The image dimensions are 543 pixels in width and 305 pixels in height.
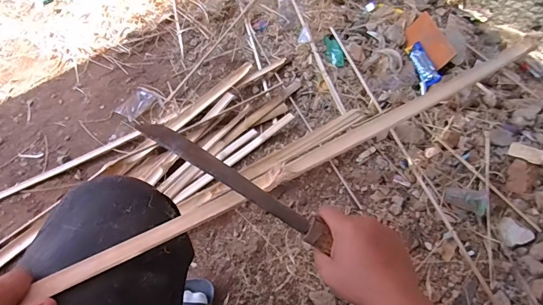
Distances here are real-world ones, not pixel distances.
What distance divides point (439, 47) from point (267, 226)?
74.5 centimetres

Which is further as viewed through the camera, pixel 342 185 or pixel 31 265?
pixel 342 185

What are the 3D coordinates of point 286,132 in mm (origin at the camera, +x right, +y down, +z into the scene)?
(41, -55, 1034)

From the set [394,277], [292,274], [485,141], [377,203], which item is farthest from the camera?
[485,141]

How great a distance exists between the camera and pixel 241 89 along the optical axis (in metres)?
1.108

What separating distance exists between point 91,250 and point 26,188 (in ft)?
2.025

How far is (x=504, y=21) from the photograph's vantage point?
4.391ft

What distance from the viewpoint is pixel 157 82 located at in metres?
1.110

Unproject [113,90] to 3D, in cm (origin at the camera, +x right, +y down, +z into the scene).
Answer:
(-45.3, -17.9, 106.8)

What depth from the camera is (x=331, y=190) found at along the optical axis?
0.950m

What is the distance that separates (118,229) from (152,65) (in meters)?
0.836

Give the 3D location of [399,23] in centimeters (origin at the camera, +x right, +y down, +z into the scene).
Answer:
(42.5, -42.9, 124.1)

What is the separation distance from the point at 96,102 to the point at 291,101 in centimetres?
55.0

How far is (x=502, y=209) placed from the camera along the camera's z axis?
919mm

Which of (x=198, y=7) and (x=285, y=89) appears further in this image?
(x=198, y=7)

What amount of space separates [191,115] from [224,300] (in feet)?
1.567

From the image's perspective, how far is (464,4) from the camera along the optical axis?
1.408m

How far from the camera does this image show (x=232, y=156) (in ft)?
3.140

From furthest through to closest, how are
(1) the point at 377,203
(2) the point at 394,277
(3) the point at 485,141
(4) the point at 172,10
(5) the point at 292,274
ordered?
1. (4) the point at 172,10
2. (3) the point at 485,141
3. (1) the point at 377,203
4. (5) the point at 292,274
5. (2) the point at 394,277

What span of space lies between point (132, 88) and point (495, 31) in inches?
48.54

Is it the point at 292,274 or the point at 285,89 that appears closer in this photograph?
the point at 292,274

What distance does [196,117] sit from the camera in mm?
994

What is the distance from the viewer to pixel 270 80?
3.704 feet
